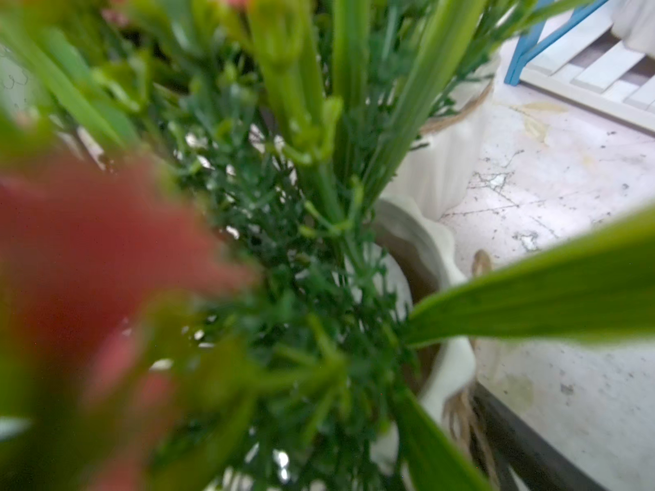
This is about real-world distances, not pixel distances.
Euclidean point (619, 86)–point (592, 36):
5.1 cm
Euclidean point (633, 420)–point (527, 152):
14.5 cm
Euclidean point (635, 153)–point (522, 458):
20.5 cm
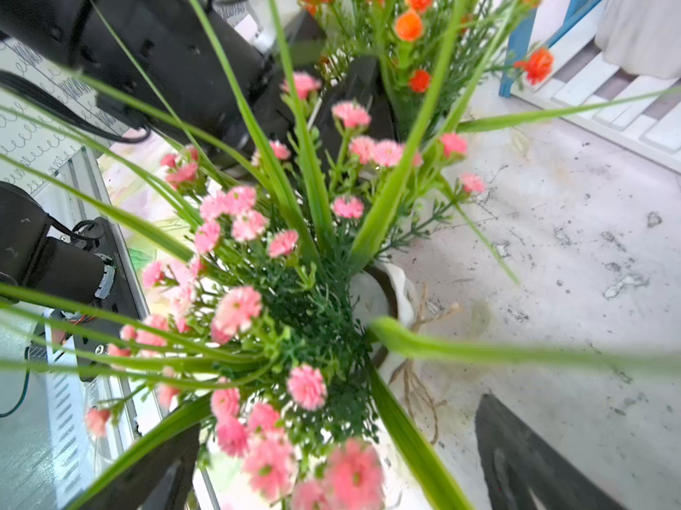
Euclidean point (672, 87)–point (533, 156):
8.5 cm
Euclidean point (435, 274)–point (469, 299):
2.9 cm
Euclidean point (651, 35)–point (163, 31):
28.2 cm
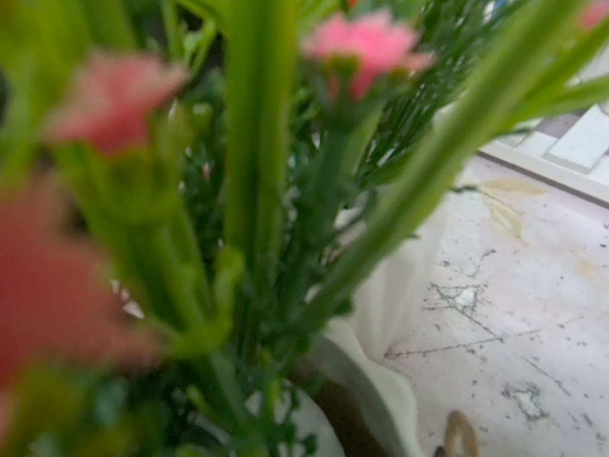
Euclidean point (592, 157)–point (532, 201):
3.0 cm
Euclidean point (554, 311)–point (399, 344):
6.4 cm
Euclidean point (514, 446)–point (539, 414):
1.6 cm
